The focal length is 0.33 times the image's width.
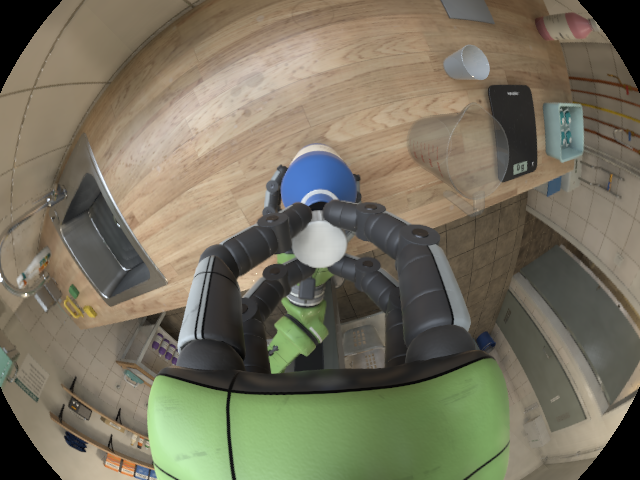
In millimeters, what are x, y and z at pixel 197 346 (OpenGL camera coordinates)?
(-30, -26, -41)

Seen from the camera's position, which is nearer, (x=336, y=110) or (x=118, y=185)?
(x=336, y=110)

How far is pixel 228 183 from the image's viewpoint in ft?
1.179

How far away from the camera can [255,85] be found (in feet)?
0.897

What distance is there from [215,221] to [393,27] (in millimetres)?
505

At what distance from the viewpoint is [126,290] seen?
20.03 inches

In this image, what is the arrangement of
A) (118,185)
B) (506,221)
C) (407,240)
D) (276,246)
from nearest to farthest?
(407,240), (276,246), (118,185), (506,221)

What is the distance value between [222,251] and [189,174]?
14.34 inches

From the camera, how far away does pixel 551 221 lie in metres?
1.041

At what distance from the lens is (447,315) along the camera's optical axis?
4.4 centimetres

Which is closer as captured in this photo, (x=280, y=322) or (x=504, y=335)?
(x=280, y=322)

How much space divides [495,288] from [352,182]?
2.761 meters

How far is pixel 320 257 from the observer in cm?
13.2

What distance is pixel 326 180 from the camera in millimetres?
180

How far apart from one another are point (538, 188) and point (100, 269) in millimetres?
2424

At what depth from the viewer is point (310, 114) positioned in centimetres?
30.5

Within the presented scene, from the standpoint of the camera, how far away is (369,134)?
0.324 m

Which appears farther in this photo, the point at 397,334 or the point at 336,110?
the point at 336,110

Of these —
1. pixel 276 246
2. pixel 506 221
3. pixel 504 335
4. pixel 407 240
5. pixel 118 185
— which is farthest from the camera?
pixel 504 335

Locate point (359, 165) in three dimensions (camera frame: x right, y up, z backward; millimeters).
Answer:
(69, 130, -352)

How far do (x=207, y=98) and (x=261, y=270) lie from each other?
372 mm

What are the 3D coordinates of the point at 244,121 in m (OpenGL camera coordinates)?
(-0.128, 0.200, -0.304)

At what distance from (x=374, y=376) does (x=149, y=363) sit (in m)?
3.226
